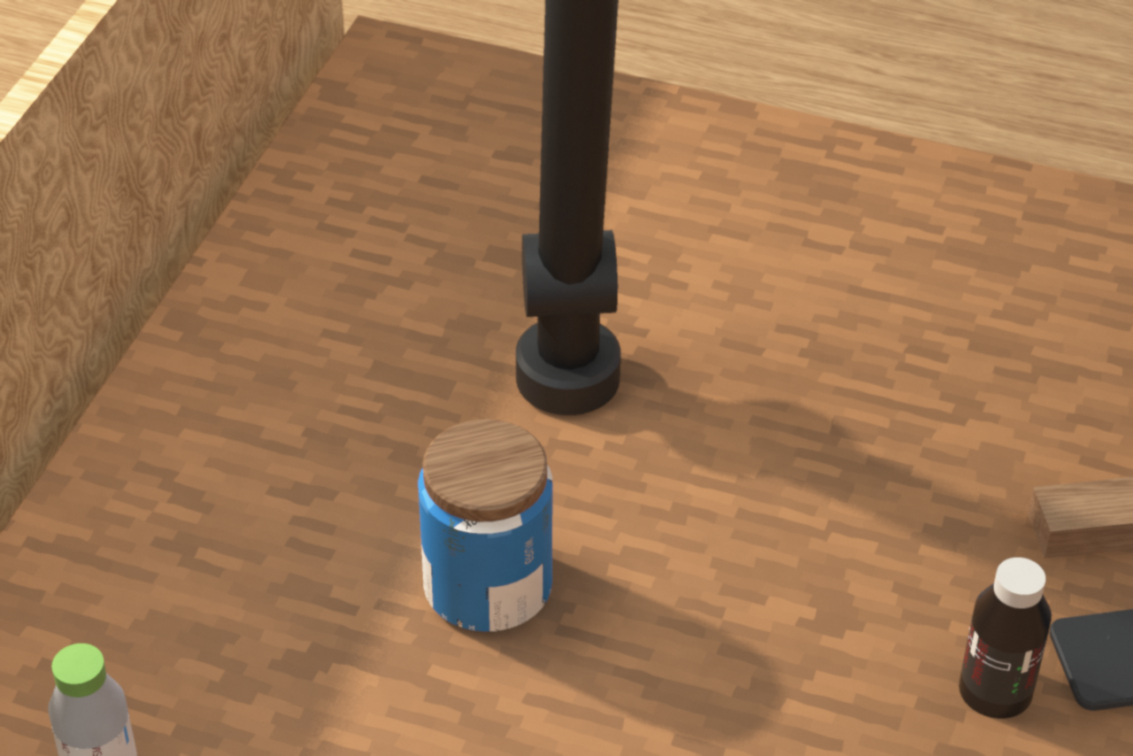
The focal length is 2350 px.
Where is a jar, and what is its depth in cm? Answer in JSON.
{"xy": [486, 525], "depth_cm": 148.8}
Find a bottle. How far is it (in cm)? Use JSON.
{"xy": [1006, 641], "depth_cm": 146.3}
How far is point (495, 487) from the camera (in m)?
1.49
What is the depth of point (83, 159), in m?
1.65
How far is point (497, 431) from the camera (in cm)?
152.4
